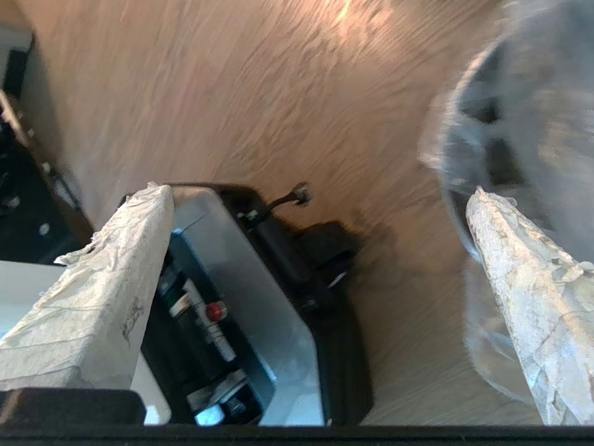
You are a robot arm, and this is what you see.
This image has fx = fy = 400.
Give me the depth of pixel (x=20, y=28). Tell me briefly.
The estimated depth of pixel (x=20, y=28) from the camera is 1352 mm.
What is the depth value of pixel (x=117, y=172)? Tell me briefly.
Pixel (x=117, y=172) has a depth from the camera of 1112 mm.
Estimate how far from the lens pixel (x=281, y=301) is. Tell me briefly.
The range from the camera to pixel (x=281, y=301) is 471 mm.
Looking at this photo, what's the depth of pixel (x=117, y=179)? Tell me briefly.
Relative to the camera, pixel (x=117, y=179) sits at a depth of 1120 mm.
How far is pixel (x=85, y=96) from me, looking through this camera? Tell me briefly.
The distance from the camera to pixel (x=85, y=96) is 1187 mm.
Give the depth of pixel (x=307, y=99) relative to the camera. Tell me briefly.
Pixel (x=307, y=99) has a depth from the camera of 728 mm.
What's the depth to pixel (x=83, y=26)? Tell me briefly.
The range from the camera to pixel (x=83, y=26) is 1164 mm.
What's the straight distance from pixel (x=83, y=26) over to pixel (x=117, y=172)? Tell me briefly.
Measured in 3D, the distance from pixel (x=83, y=26) to pixel (x=117, y=172) is 462 mm.
